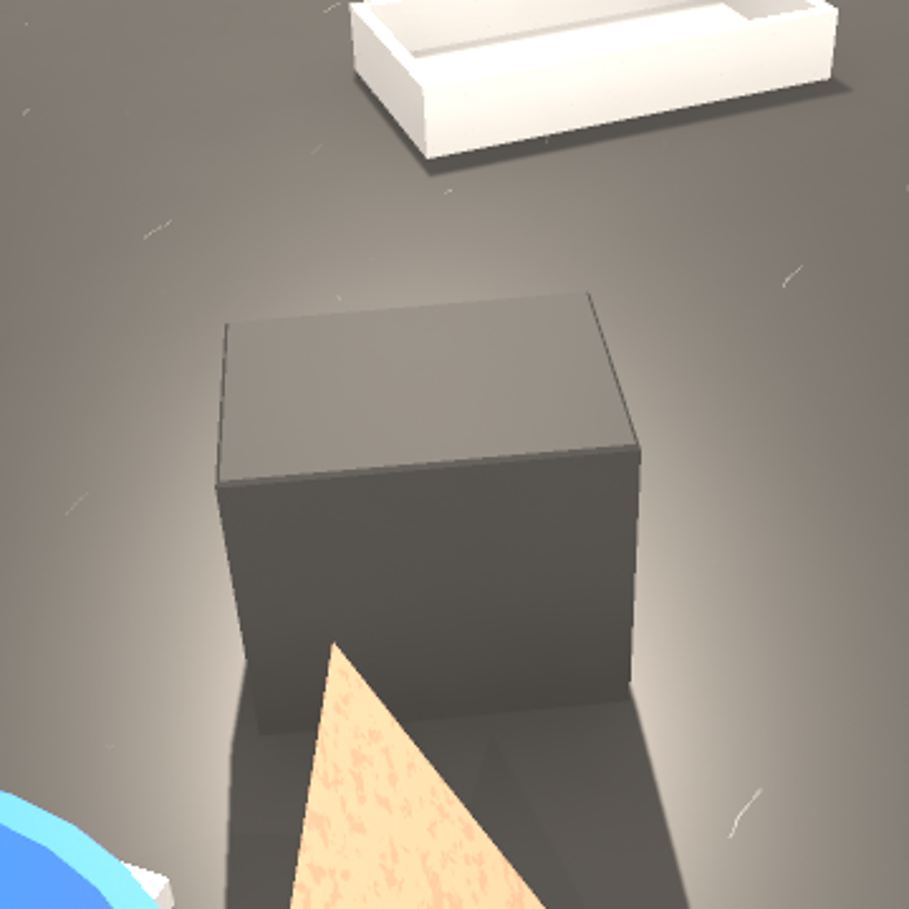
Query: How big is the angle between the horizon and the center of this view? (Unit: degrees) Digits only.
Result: 37
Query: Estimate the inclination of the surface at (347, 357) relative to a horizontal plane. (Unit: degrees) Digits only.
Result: 0
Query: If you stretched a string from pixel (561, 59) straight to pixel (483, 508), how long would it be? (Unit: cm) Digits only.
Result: 27.0
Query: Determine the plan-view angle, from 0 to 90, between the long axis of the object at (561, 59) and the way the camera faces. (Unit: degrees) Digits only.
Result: 72
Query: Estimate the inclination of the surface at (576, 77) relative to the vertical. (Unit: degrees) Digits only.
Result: 0
